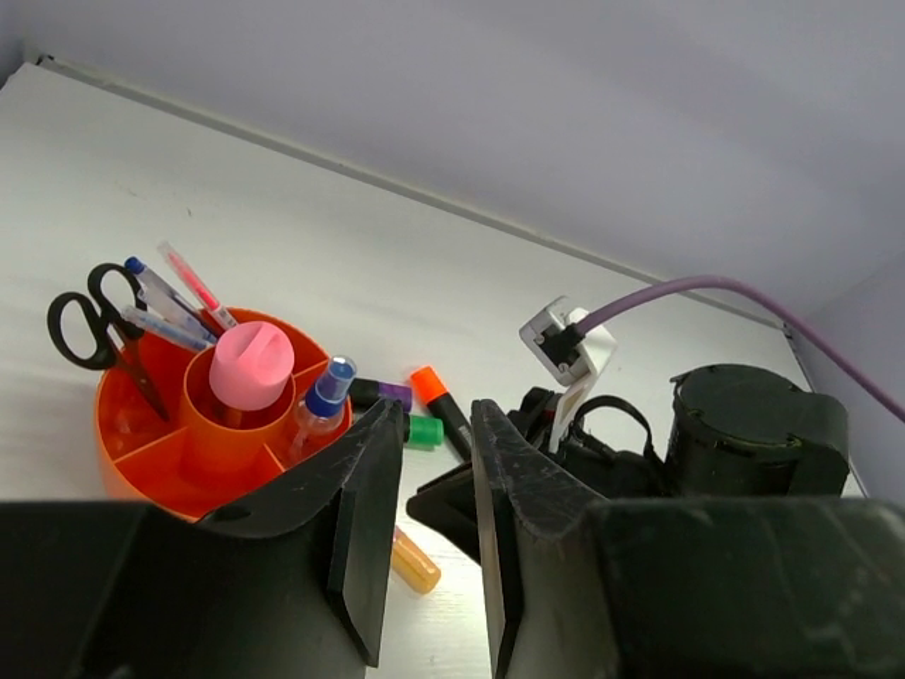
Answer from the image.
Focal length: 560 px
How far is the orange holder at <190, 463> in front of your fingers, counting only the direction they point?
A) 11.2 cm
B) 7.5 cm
B
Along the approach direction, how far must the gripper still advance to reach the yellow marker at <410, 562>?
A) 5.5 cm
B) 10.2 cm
A
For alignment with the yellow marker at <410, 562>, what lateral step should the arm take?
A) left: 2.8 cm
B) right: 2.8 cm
A
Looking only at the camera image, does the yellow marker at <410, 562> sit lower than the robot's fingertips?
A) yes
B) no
A
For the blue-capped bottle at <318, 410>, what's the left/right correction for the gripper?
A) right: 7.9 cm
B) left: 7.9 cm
B
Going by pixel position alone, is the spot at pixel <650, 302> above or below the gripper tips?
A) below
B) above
B
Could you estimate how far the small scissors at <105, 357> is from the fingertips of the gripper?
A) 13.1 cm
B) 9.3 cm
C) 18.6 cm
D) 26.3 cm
D
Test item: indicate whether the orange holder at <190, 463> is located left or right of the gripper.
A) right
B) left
B
